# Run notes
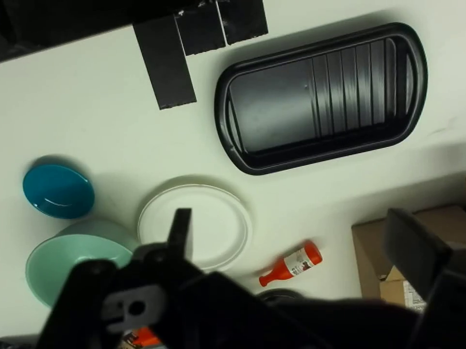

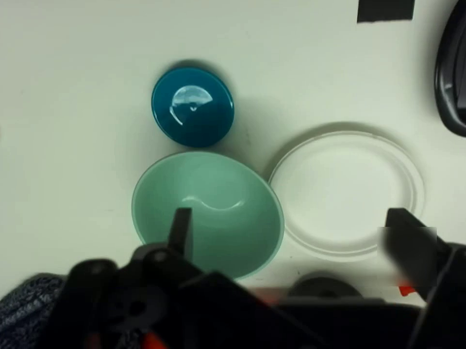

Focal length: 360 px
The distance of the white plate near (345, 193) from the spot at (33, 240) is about 48.2 centimeters.
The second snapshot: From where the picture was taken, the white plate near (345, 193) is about 43.2 centimeters away.
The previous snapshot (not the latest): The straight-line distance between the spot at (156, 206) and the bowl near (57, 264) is 17.4 centimeters.
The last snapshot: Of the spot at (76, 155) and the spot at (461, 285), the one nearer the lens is the spot at (461, 285).
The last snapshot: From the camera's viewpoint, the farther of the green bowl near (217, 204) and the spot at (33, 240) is the spot at (33, 240).
